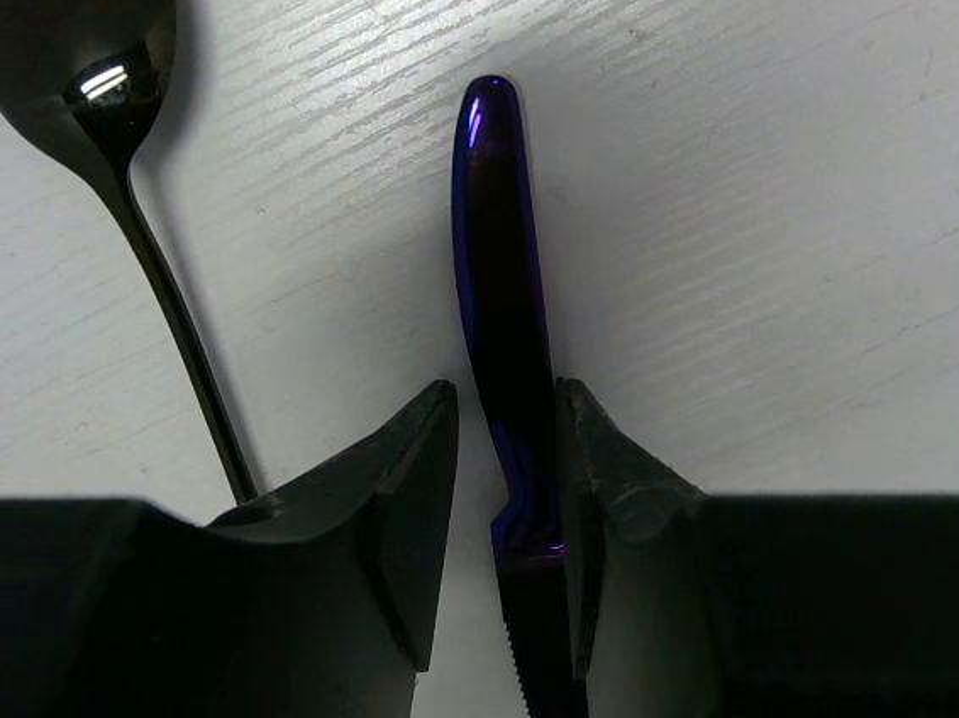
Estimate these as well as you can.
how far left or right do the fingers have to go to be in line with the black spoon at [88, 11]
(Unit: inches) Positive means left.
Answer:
+2.8
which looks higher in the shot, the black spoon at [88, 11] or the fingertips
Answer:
the black spoon at [88, 11]
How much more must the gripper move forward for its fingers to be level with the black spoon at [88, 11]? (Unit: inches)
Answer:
1.2
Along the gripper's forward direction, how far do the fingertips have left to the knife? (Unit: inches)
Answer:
0.4
